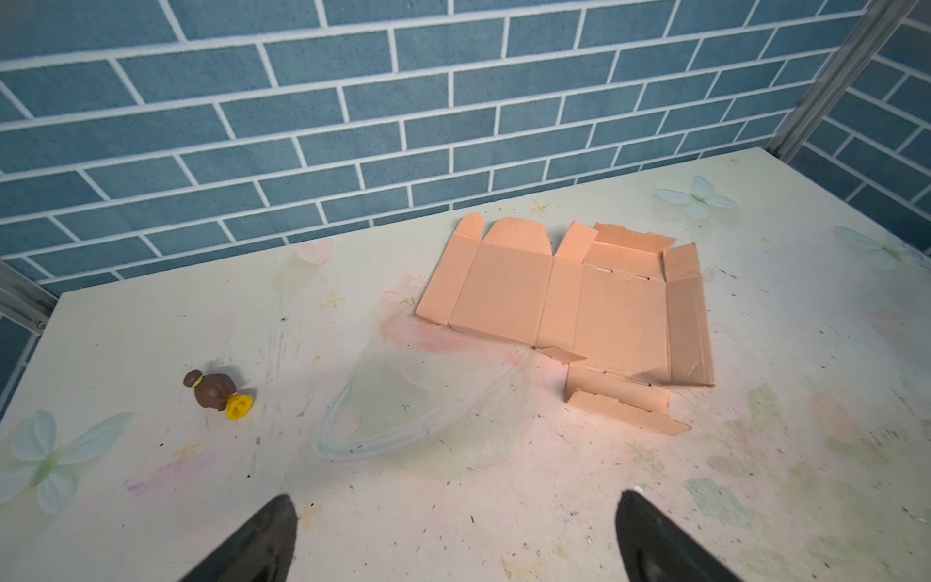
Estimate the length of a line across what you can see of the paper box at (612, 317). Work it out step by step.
Actual size ≈ 32.3 cm
Endpoints: (439, 264), (710, 348)
Apparent size = √((710 - 439)² + (348 - 264)²) = 284 px
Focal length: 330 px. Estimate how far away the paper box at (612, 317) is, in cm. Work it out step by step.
Depth = focal length · actual size / apparent size = 330 · 32.3 / 284 = 37.5 cm
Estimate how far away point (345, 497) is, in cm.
28.6
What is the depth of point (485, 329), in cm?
38.1
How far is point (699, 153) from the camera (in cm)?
58.7
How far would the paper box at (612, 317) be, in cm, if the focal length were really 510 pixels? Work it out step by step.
Depth = focal length · actual size / apparent size = 510 · 32.3 / 284 = 58.0 cm
